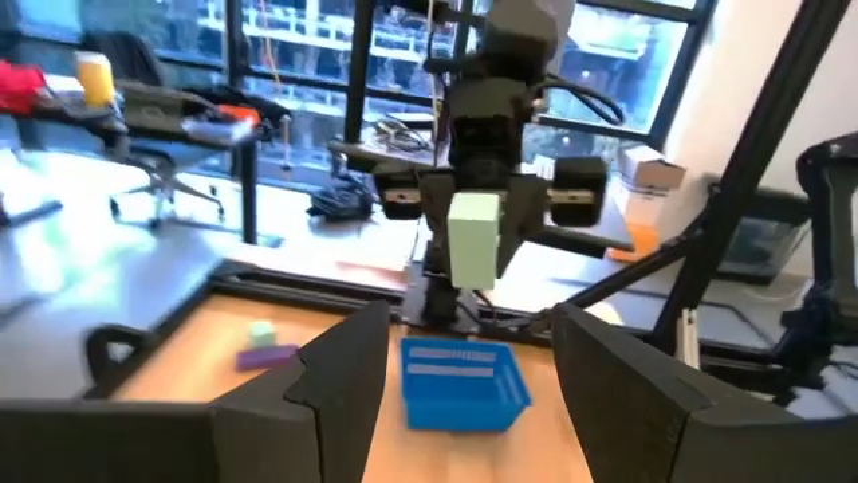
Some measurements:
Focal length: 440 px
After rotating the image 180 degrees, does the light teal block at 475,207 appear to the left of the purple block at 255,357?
Yes

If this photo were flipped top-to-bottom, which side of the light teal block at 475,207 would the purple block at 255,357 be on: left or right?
Left

